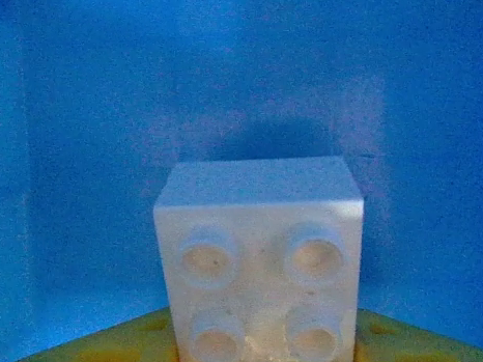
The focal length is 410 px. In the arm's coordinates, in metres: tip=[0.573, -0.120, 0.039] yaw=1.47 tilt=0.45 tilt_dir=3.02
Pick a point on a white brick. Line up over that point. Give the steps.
White brick: at (258, 243)
Going straight down, the gripper lands at: (267, 328)
Gap right in the image: about -0.002 m
Gap up in the image: about 0.025 m
Image right, in the arm's axes = (cos(yaw), sin(yaw)) = (cos(1.47), sin(1.47)) = (0.101, 0.995)
Image up, in the arm's axes = (-sin(yaw), cos(yaw)) = (-0.995, 0.101)
Move = gap right * image right + gap up * image up = -0.002 * (0.101, 0.995) + 0.025 * (-0.995, 0.101) = (-0.025, 0.001) m
Goal = tip + move = (0.573, -0.120) + (-0.025, 0.001) = (0.548, -0.119) m
Distance to move = sqrt((-0.025)^2 + 0.001^2) = 0.025 m
Lined up before the move (within 0.02 m)? 0.025 >= 0.02, so no
